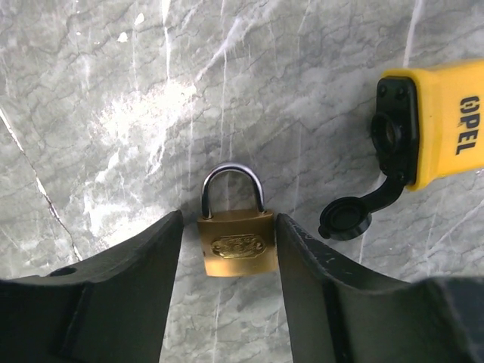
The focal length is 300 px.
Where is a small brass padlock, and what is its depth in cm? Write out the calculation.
Position in the image: (237, 237)
Endpoints: (230, 163), (240, 275)
Size in the image = sqrt((240 - 230)^2 + (275 - 163)^2) = 112 px
Real size: about 5.7 cm
Depth = focal length * real size / size in the image = 300 * 5.7 / 112 = 15.3 cm
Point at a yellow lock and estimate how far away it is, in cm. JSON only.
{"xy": [426, 122], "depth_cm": 10.8}
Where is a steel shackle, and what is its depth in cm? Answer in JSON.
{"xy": [225, 166], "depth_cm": 14.4}
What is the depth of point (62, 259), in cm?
16.1
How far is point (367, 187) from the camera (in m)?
0.15
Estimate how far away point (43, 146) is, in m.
0.14
